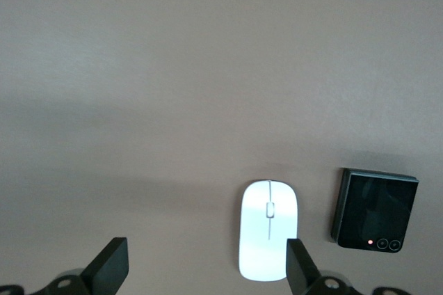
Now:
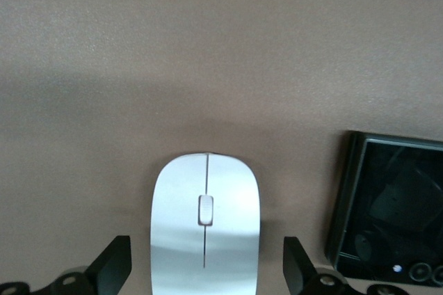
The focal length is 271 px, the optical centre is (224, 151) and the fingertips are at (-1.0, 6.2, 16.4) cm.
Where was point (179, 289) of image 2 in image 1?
[255, 251]
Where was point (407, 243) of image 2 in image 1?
[375, 227]
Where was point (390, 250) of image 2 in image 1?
[366, 232]
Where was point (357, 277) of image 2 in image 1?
[348, 247]
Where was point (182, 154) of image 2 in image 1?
[255, 181]
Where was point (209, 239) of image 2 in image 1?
[272, 225]
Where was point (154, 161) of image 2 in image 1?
[239, 184]
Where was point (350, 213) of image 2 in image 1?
[344, 212]
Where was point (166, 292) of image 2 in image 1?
[248, 251]
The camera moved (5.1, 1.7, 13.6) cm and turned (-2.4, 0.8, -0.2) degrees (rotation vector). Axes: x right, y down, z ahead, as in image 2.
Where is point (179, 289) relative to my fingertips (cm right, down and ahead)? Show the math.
Same point in image 1: (255, 251)
Lens distortion: small
Without the rotation = (255, 251) rotated by (2.4, -0.8, 0.2) degrees = (250, 238)
Shift in x = 250 - 179 = 71 px
Pixels from centre = 250 - 224 = 26 px
Depth = (focal length * move right - pixels from centre * move ahead) / shift = (271 * 5.1 - 26 * 13.6) / 71 = (1382.1 - 353.6) / 71 = 1028.5 / 71 = 14.5 cm
Right of the camera = (x - centre x) * depth / focal length = (179 - 224) * 14.5 / 271 = -2.4 cm
Down from the camera = (y - centre y) * depth / focal length = (289 - 151) * 14.5 / 271 = 7.4 cm
From the fingertips = (right, down, depth) - fingertips = (-2.4, 7.4, 14.5) - (-1.0, 6.2, 16.4) = (-1.4, 1.2, -1.9) cm
Between the fingers? yes
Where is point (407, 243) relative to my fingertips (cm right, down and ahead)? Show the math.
Same point in image 1: (375, 227)
Lens distortion: small
Without the rotation = (375, 227) rotated by (2.4, -0.8, 0.2) degrees = (368, 215)
Shift in x = 368 - 407 = -39 px
Pixels from centre = 368 - 224 = 144 px
Depth = (focal length * move right - pixels from centre * move ahead) / shift = (271 * 5.1 - 144 * 13.6) / (-39) = (1382.1 - 1958.4) / (-39) = -576.3 / (-39) = 14.8 cm
Right of the camera: about 10.2 cm
Down from the camera: about 5.1 cm
From the fingertips = (right, down, depth) - fingertips = (10.2, 5.1, 14.8) - (-1.0, 6.2, 16.4) = (11.2, -1.1, -1.6) cm
Between the fingers? no
